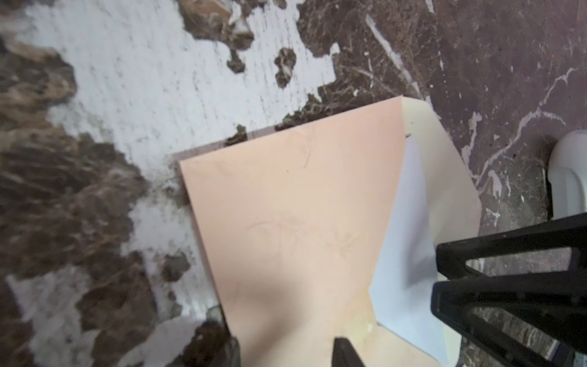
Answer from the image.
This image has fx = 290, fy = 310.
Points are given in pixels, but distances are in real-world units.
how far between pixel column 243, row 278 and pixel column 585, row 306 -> 11.8 centimetres
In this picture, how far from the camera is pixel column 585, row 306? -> 10.4 centimetres
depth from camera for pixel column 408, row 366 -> 15.2 centimetres
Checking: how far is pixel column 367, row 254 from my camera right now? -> 13.3 centimetres
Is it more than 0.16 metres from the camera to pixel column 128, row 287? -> no
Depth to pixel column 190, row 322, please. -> 8.9 centimetres
